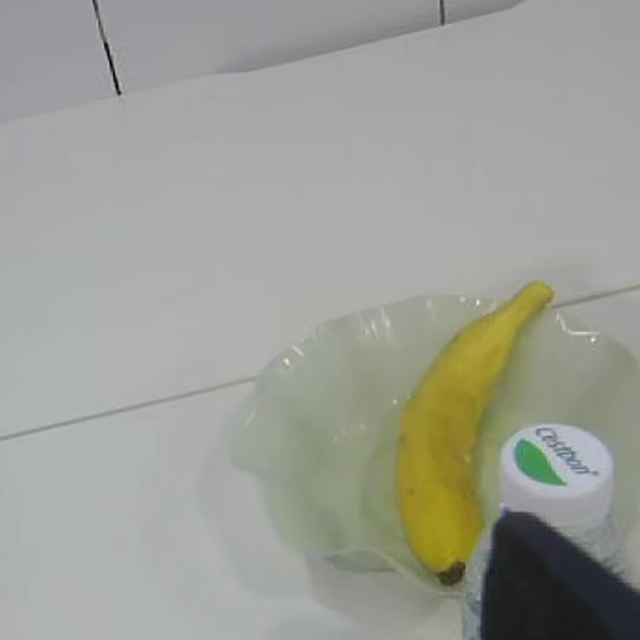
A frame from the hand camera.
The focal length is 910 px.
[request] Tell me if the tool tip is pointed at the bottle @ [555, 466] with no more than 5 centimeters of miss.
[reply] no
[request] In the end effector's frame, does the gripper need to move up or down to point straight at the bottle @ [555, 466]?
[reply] down
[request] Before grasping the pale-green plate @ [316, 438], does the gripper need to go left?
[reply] no
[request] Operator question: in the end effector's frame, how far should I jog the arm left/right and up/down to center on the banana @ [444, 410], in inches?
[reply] right 4.6 inches / down 5.4 inches
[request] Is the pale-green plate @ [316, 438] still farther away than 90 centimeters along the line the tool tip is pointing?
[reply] no
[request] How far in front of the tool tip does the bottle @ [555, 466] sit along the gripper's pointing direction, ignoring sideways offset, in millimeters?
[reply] around 137 millimeters
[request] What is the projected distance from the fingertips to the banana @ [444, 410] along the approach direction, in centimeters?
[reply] around 33.8 centimeters
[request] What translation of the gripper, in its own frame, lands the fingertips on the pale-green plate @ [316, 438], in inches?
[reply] right 2.1 inches / down 6.7 inches / forward 14.6 inches
